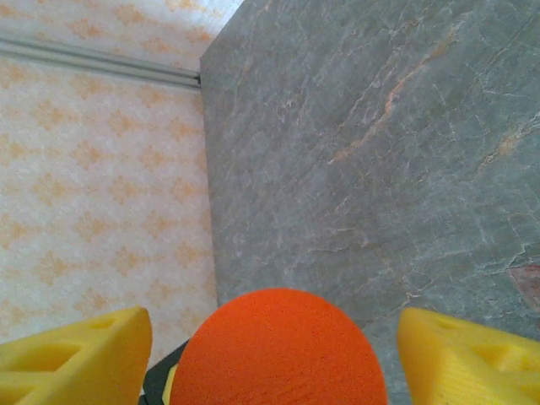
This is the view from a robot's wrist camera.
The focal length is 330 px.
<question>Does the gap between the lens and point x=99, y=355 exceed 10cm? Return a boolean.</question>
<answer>false</answer>
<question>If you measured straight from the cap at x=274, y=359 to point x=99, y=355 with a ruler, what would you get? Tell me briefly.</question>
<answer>My estimate is 3.8cm.</answer>
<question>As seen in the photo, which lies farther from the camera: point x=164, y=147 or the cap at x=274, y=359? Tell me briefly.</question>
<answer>Point x=164, y=147 is more distant.</answer>
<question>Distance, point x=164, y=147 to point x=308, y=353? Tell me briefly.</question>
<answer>It comes to 71.8cm.</answer>
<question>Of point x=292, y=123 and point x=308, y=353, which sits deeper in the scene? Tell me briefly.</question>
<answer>It's point x=292, y=123.</answer>
